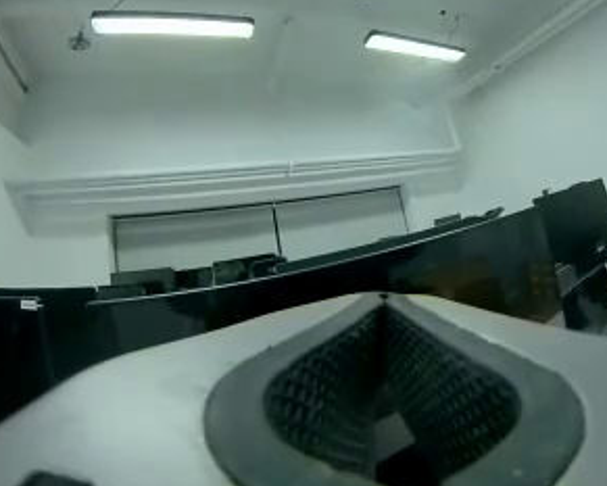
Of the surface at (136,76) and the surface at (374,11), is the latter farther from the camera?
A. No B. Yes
A
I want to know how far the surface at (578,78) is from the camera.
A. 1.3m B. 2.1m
B
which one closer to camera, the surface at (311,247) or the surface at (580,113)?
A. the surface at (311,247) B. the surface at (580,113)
B
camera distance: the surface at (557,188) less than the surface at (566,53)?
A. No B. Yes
A
